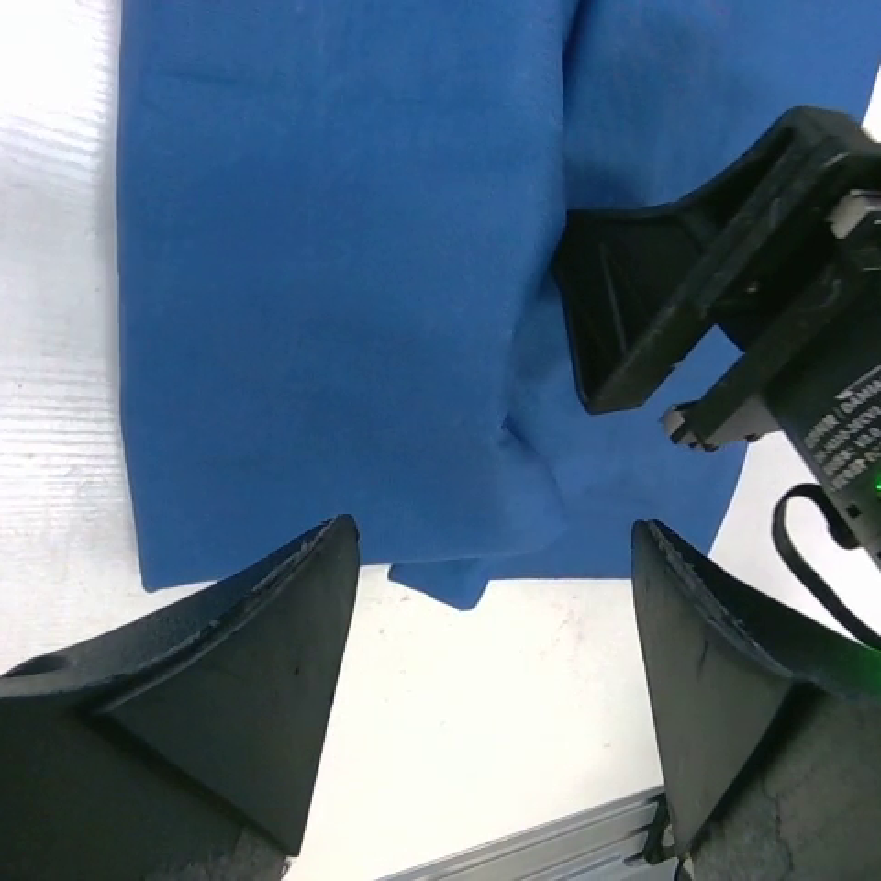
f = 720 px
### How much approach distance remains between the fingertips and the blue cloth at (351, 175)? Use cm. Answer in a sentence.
The along-axis distance from the fingertips to the blue cloth at (351, 175) works out to 12.4 cm.

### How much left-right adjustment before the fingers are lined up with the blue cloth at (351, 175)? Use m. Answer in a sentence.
Relative to the jaws, the side-to-side position of the blue cloth at (351, 175) is 0.049 m left.

